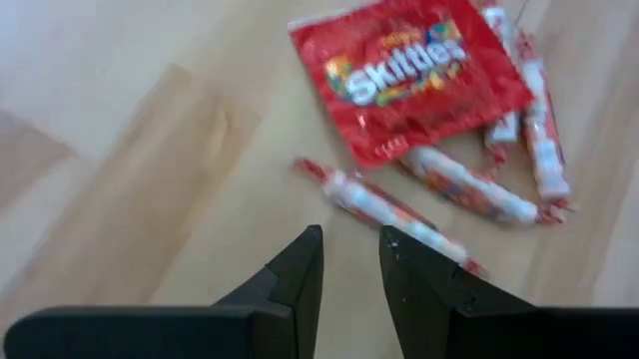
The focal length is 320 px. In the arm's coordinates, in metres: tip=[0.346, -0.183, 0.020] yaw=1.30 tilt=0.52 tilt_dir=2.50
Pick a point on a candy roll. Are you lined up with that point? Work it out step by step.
Candy roll: at (360, 197)
Spot straight below the gripper: (336, 237)
Gap right in the image ~ 0.007 m
Gap up in the image ~ 0.015 m
Image right, in the arm's axes = (cos(yaw), sin(yaw)) = (cos(1.30), sin(1.30)) = (0.267, 0.964)
Image up, in the arm's axes = (-sin(yaw), cos(yaw)) = (-0.964, 0.267)
Move = gap right * image right + gap up * image up = 0.007 * (0.267, 0.964) + 0.015 * (-0.964, 0.267) = (-0.013, 0.011) m
Goal = tip + move = (0.346, -0.183) + (-0.013, 0.011) = (0.333, -0.172) m
Length of the move = sqrt((-0.013)**2 + 0.011**2) = 0.017 m
Lined up (within 0.02 m)? 0.017 < 0.02, so yes
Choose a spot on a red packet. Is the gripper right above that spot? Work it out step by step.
Red packet: at (417, 81)
Spot straight below the gripper: (336, 237)
Gap right in the image ~ 0.031 m
Gap up in the image ~ 0.063 m
Image right, in the arm's axes = (cos(yaw), sin(yaw)) = (cos(1.30), sin(1.30)) = (0.267, 0.964)
Image up, in the arm's axes = (-sin(yaw), cos(yaw)) = (-0.964, 0.267)
Move = gap right * image right + gap up * image up = 0.031 * (0.267, 0.964) + 0.063 * (-0.964, 0.267) = (-0.052, 0.047) m
Goal = tip + move = (0.346, -0.183) + (-0.052, 0.047) = (0.294, -0.136) m
Length of the move = sqrt((-0.052)**2 + 0.047**2) = 0.070 m
Lined up (within 0.02 m)? 0.070 >= 0.02, so no
